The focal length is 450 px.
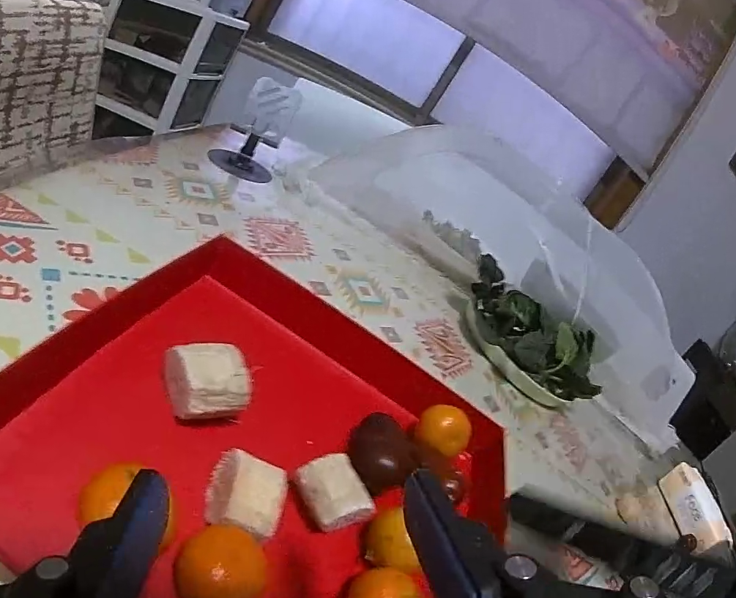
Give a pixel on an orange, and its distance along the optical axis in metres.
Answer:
(443, 427), 0.258 metres

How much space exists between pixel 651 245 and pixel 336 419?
164.9cm

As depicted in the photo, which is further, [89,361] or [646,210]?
[646,210]

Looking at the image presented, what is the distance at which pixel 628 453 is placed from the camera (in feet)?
1.766

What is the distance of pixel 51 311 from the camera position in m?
0.193

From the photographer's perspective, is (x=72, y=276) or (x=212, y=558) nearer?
(x=212, y=558)

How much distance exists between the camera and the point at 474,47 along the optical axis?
55.34 inches

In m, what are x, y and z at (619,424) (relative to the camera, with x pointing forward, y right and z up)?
(0.576, 0.382, -0.167)

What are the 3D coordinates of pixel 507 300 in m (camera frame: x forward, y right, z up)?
(0.475, 0.153, 0.001)

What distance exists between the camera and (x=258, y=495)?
5.93 inches

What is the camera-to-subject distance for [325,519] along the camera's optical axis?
6.91 inches

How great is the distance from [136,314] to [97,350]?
32mm

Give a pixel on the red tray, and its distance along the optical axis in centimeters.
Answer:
(11, 427), 13.2 centimeters

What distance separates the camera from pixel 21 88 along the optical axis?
0.384 m

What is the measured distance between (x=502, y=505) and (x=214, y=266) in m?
0.233

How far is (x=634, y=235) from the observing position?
4.754 feet

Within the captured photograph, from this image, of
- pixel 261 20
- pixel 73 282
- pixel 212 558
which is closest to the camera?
pixel 212 558

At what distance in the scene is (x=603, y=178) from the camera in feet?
4.954

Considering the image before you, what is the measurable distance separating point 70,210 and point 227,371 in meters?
0.194
